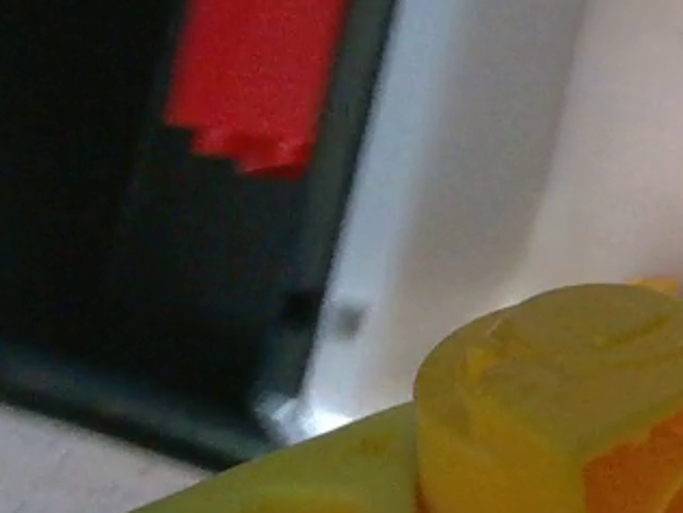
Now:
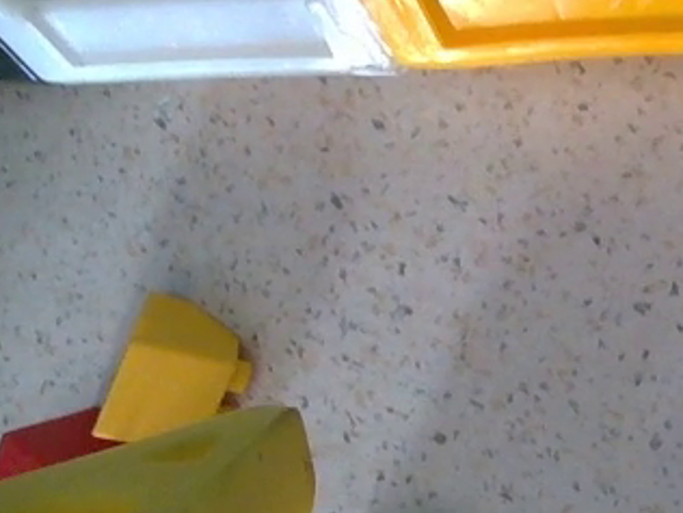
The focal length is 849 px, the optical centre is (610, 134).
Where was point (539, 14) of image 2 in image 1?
out of view
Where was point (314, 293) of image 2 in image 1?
out of view
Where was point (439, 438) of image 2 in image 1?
out of view
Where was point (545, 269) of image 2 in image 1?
out of view
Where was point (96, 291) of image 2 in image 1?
out of view
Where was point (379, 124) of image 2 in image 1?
out of view
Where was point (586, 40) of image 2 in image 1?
out of view
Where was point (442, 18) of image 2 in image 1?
out of view
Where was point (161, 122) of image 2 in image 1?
out of view
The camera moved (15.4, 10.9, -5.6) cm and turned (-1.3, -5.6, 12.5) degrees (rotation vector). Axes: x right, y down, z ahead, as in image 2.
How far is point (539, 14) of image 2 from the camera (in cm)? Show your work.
Same point in image 1: out of view, so can't triangulate
Depth by eye ≈ 19.1 cm
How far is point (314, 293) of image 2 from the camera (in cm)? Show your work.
Same point in image 1: out of view, so can't triangulate
Depth by eye ≈ 25.1 cm
